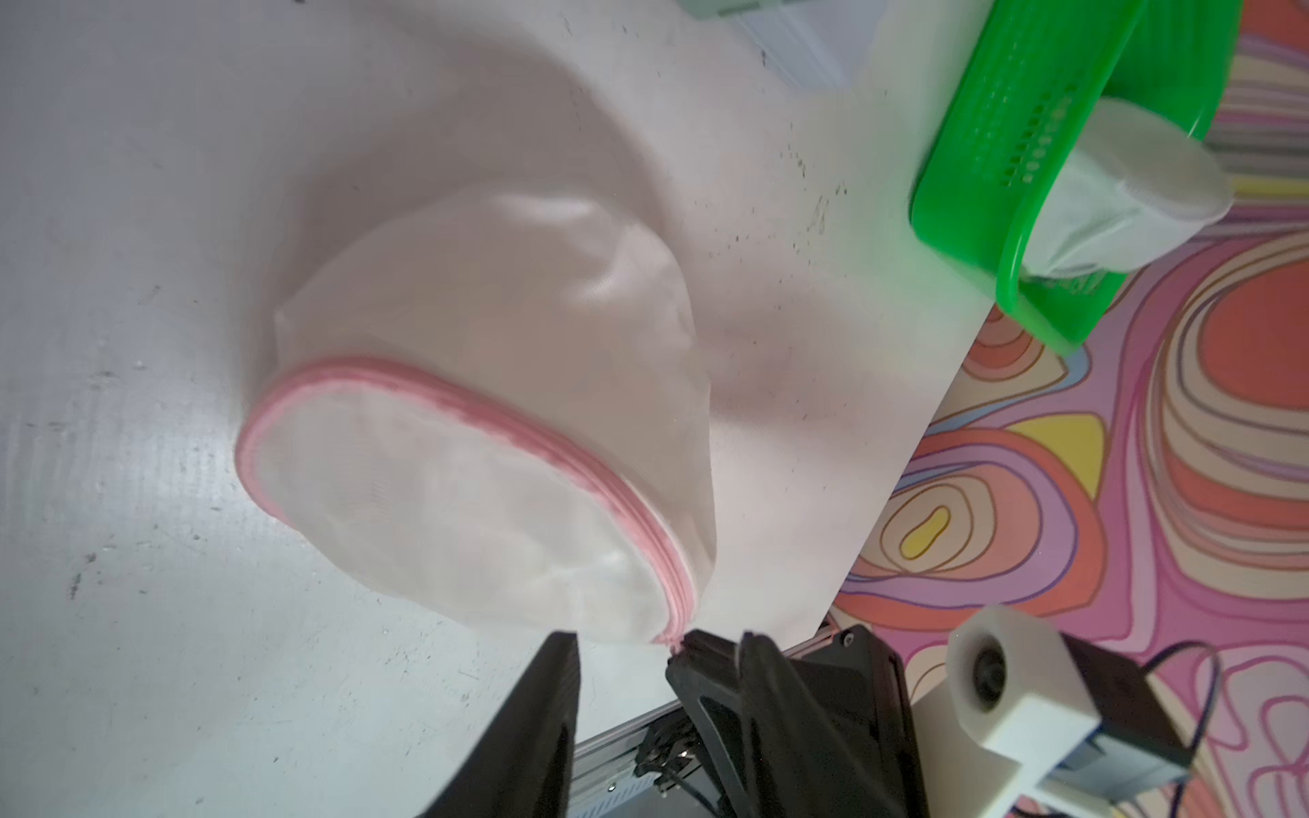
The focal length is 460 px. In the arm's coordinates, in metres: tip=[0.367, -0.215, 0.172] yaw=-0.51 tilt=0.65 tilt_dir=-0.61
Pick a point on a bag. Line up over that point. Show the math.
Bag: pixel (495, 397)
Where the gripper would land: (549, 513)
Offset right in the picture ≈ -0.005 m
Offset up in the picture ≈ 0.031 m
Picture right, in the arm's axes = (cos(yaw), sin(yaw)) = (cos(-0.51), sin(-0.51)) = (0.873, -0.488)
Picture up, in the arm's axes = (-sin(yaw), cos(yaw)) = (0.488, 0.873)
Move = offset right · picture right + offset up · picture up = -0.005 · (0.873, -0.488) + 0.031 · (0.488, 0.873) = (0.011, 0.030) m
Target = tip + move = (0.367, -0.215) + (0.011, 0.030) = (0.378, -0.185) m
Distance to move = √(0.011² + 0.030²) = 0.032 m
Lined up before moving (within 0.02 m)? 0.032 ≥ 0.02, so no
